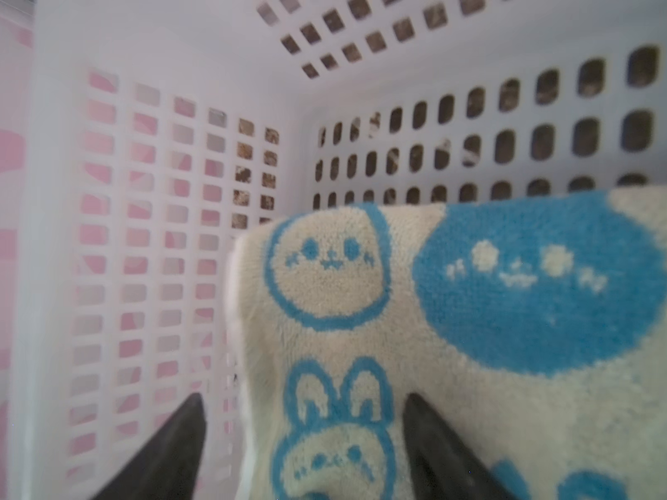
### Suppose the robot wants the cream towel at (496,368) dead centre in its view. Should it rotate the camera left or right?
Right

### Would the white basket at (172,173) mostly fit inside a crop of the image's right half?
No

